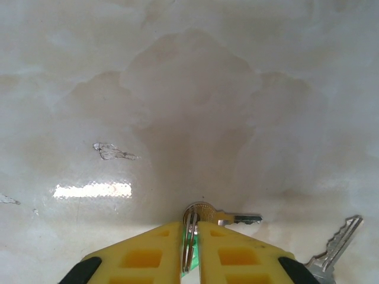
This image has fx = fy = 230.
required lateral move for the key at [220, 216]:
right
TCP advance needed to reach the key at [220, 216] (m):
0.01
